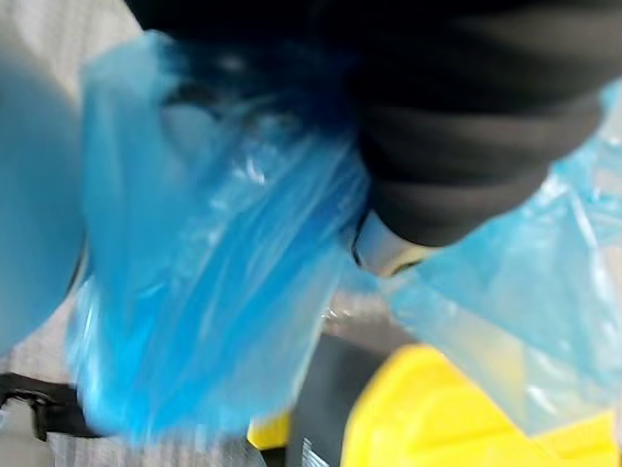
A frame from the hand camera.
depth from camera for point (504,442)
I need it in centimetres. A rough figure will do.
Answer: 26 cm
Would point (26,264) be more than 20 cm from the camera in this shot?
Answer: No
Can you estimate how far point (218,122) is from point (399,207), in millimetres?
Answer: 51 mm
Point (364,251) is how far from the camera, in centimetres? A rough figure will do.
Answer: 8 cm
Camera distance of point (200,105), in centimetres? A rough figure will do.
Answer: 8 cm
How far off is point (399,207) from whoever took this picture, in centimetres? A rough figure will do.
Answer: 6 cm
